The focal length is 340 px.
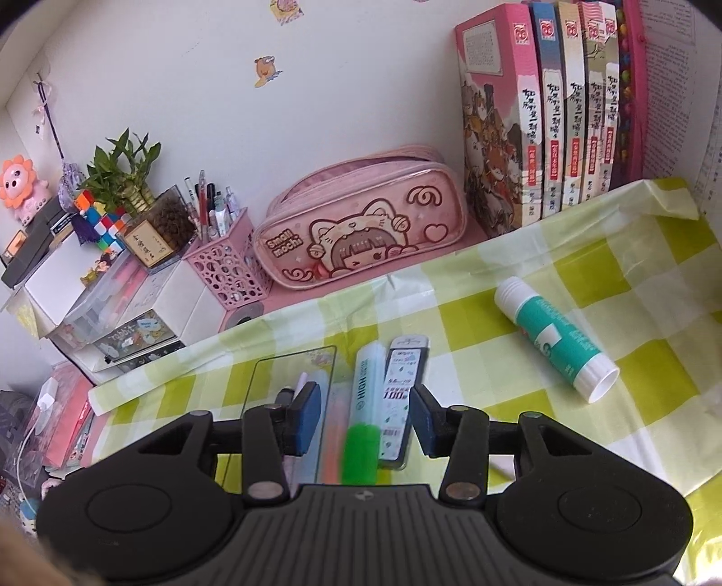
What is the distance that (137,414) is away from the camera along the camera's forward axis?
34.7cm

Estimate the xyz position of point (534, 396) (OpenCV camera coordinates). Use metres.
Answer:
(0.113, 0.056, 0.199)

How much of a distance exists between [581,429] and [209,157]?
1.500 feet

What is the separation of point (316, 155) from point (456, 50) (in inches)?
8.12

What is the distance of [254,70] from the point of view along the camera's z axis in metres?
0.29

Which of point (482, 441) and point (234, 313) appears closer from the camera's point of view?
point (482, 441)

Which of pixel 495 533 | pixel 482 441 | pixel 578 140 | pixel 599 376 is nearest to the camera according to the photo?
pixel 495 533

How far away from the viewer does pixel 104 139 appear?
0.30m

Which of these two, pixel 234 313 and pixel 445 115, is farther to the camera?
pixel 234 313

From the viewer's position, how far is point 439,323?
278mm

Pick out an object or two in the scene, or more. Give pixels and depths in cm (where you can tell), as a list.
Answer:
- lead case (402, 397)
- green highlighter (363, 419): 21.7 cm

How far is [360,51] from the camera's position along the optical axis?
0.28 meters

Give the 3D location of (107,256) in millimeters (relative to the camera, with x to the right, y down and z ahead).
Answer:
(-331, -74, 336)

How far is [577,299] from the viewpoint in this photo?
23.4 centimetres

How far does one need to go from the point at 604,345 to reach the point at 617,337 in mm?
13

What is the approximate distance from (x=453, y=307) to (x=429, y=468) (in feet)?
0.47

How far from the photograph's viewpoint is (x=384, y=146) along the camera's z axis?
35.6 cm

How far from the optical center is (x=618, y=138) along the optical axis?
22.4cm
